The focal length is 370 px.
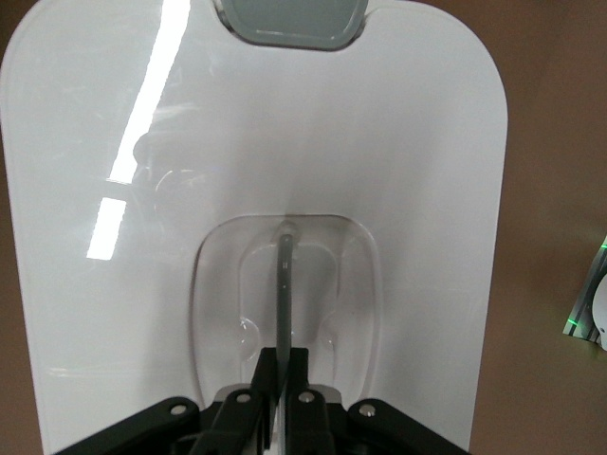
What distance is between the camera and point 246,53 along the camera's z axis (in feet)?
0.561

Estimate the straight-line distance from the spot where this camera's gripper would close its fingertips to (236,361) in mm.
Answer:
42

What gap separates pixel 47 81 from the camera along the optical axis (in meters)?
0.152

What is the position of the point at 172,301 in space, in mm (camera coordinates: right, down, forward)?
(-69, 36, 188)

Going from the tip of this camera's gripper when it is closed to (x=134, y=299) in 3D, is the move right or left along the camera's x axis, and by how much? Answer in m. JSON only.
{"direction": "left", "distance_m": 0.076}

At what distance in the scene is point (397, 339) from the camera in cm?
21.0

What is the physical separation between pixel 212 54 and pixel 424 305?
17.1 centimetres

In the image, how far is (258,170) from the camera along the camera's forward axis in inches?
7.31

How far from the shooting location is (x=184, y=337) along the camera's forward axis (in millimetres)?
190

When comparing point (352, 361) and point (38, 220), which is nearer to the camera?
point (38, 220)

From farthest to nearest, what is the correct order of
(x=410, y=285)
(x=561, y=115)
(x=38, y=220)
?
(x=561, y=115)
(x=410, y=285)
(x=38, y=220)

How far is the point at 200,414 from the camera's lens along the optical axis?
11.3 cm

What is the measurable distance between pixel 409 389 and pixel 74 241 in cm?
19.4

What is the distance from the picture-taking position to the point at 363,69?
178mm

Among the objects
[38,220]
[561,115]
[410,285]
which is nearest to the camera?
[38,220]

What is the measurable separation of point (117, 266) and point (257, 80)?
114 mm

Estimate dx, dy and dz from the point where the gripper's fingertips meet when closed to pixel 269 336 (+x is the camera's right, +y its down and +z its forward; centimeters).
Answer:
(-0.9, -0.7, 3.0)

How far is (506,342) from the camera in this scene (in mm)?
573

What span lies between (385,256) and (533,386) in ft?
1.875

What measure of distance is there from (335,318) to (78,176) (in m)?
0.146

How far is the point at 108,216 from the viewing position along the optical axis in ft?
0.577

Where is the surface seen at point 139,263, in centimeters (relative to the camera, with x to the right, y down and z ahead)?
(-8.3, 1.6, 18.3)

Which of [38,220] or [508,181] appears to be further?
[508,181]

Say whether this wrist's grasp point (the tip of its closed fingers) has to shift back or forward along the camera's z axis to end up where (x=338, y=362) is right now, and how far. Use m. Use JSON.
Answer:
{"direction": "forward", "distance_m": 0.042}

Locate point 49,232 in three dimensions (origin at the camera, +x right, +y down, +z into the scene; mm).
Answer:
(-117, 1, 167)

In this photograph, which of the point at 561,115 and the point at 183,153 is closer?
the point at 183,153
